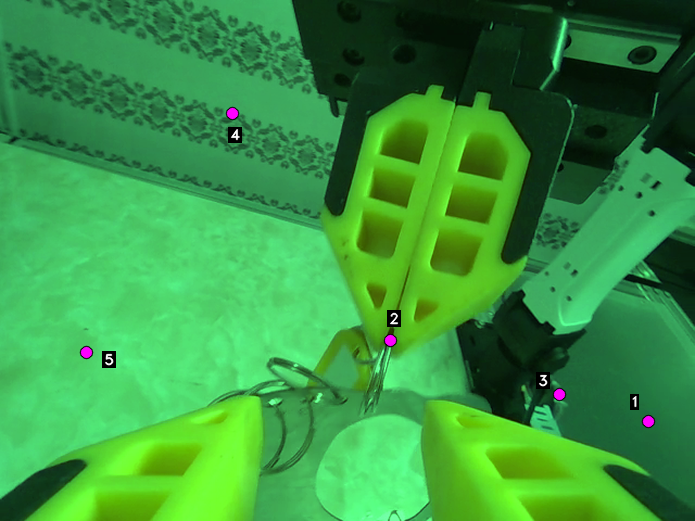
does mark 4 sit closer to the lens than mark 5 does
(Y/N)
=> N.
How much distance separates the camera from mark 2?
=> 10.6 cm.
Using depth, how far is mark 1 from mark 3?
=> 15.1 cm.
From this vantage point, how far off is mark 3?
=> 58.8 cm.
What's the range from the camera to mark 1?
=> 61.1 cm.
